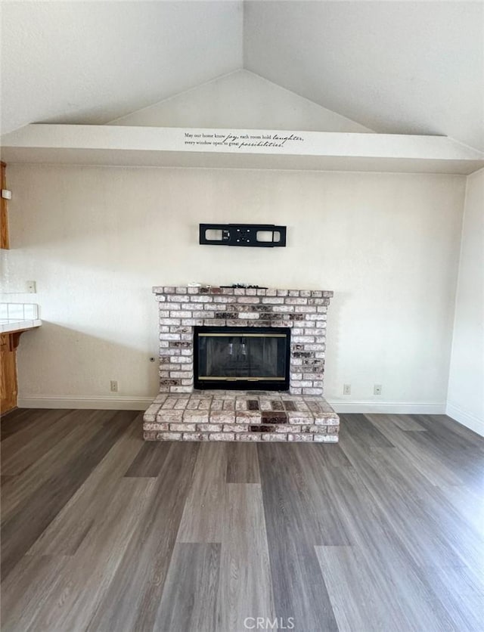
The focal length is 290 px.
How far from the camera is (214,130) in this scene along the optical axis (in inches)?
93.9

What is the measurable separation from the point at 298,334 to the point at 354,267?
35.1 inches

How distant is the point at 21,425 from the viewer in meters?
2.62

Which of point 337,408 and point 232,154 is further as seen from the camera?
point 337,408

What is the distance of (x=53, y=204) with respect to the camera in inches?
112

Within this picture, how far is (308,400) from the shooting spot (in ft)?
9.04

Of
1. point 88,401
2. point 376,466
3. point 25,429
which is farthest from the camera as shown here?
point 88,401

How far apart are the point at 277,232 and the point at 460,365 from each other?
2263mm

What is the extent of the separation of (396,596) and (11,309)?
143 inches

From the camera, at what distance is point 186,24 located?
2.01m

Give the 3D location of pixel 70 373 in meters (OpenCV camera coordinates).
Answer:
(-1.78, 0.60, 2.98)

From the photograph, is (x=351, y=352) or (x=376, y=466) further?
(x=351, y=352)

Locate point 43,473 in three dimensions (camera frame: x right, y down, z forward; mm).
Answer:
(-1361, 1081, 1968)

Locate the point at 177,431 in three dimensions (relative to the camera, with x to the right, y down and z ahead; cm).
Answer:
(-54, 97, 240)

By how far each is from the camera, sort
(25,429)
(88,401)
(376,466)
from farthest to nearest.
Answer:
(88,401)
(25,429)
(376,466)

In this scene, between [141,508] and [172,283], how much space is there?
6.25 ft

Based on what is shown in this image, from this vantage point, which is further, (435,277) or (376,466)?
(435,277)

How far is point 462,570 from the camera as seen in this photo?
1.34 meters

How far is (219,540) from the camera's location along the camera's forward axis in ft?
4.79

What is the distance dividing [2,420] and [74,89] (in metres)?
2.92

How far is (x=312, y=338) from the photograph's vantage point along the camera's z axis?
2.85 metres

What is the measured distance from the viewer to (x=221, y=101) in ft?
8.75

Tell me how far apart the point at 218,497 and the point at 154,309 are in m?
1.82
